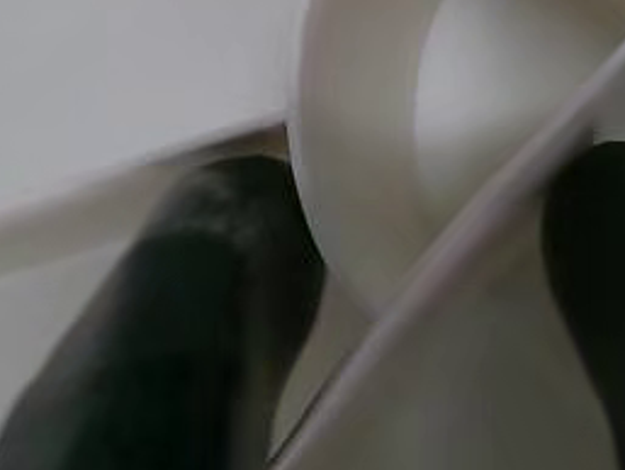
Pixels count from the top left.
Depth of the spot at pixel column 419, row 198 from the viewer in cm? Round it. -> That's 11 centimetres.
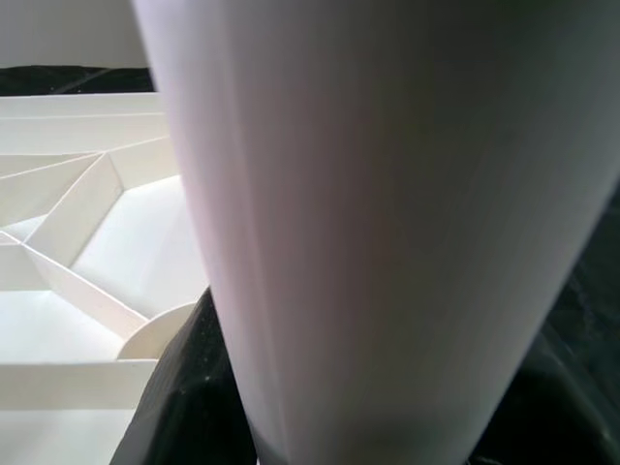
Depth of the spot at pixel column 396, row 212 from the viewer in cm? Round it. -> That's 5 centimetres.
